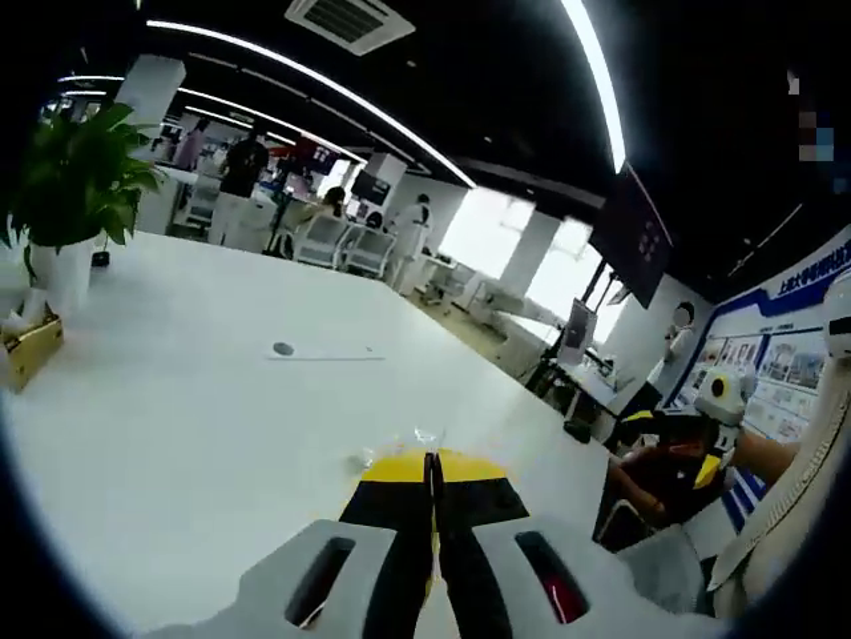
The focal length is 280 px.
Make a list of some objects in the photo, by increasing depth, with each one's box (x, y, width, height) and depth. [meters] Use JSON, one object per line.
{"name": "clear plastic wrapper", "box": [348, 429, 97, 44], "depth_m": 0.331}
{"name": "small black object", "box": [564, 421, 26, 22], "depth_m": 0.683}
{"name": "black monitor", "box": [589, 164, 82, 145], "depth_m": 0.788}
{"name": "white desk", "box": [561, 366, 56, 55], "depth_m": 0.932}
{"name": "white office chair", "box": [293, 214, 57, 55], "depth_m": 2.516}
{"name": "black monitor", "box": [291, 137, 48, 39], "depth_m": 2.664}
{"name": "white office chair", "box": [344, 226, 52, 54], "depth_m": 3.272}
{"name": "black monitor", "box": [351, 170, 40, 36], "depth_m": 3.424}
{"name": "white office chair", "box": [427, 264, 49, 52], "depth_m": 4.984}

